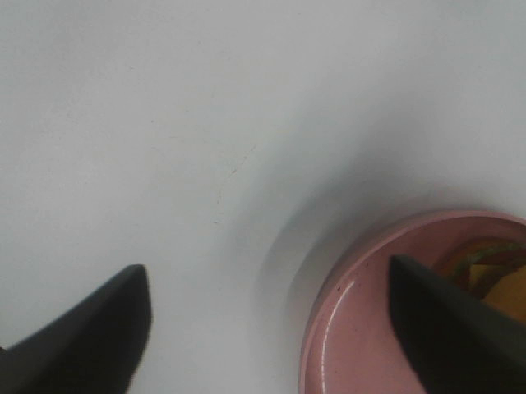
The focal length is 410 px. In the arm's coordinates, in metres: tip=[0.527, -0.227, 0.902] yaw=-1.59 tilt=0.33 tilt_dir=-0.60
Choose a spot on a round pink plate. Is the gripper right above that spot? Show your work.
Round pink plate: pixel (351, 353)
Where the gripper would land: (217, 214)
Offset right in the image ≈ 0.088 m
Offset up in the image ≈ -0.093 m
Image right, in the arm's axes = (cos(yaw), sin(yaw)) = (cos(-1.59), sin(-1.59)) = (-0.019, -1.000)
Image up, in the arm's axes = (-sin(yaw), cos(yaw)) = (1.000, -0.019)
Move = offset right × image right + offset up × image up = 0.088 × (-0.019, -1.000) + (-0.093) × (1.000, -0.019) = (-0.095, -0.086) m
Goal = tip + move = (0.527, -0.227) + (-0.095, -0.086) = (0.432, -0.313) m
Distance to move = √((-0.095)² + (-0.086)²) = 0.128 m
Lined up (within 0.02 m)? 0.128 ≥ 0.02, so no
